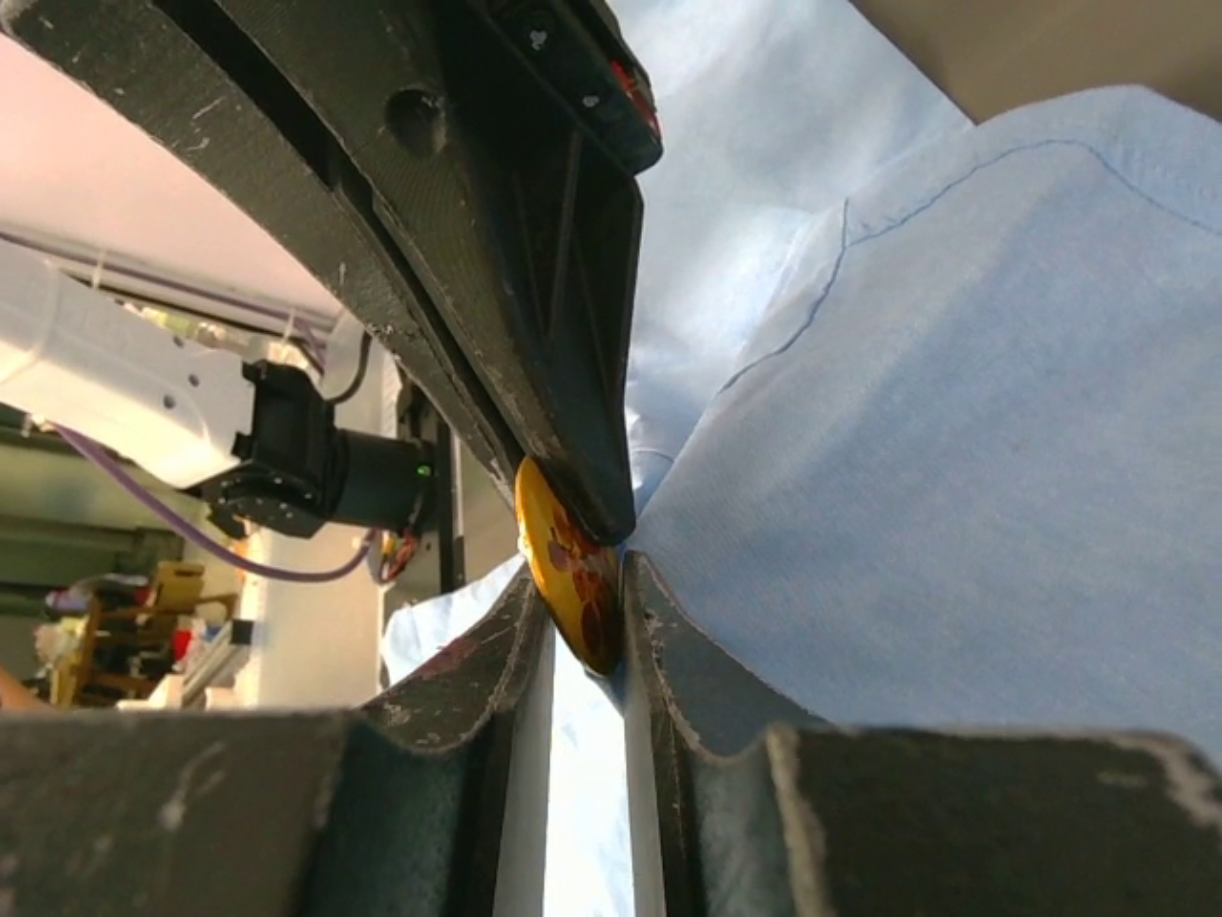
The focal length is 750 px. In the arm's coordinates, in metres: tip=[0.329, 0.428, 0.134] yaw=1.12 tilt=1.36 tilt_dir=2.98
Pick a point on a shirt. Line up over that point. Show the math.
Shirt: pixel (955, 421)
Spot straight below the gripper: (876, 613)
Offset right in the image ≈ 0.028 m
Offset up in the image ≈ 0.050 m
Image right, in the arm's axes = (cos(yaw), sin(yaw)) = (cos(1.12), sin(1.12)) = (0.436, 0.900)
Image up, in the arm's axes = (-sin(yaw), cos(yaw)) = (-0.900, 0.436)
Move = offset right × image right + offset up × image up = 0.028 × (0.436, 0.900) + 0.050 × (-0.900, 0.436) = (-0.033, 0.047) m
Target = tip + move = (0.329, 0.428) + (-0.033, 0.047) = (0.296, 0.475) m
Length of the move = √((-0.033)² + 0.047²) = 0.057 m
Lined up before moving (within 0.02 m)? 0.057 ≥ 0.02, so no
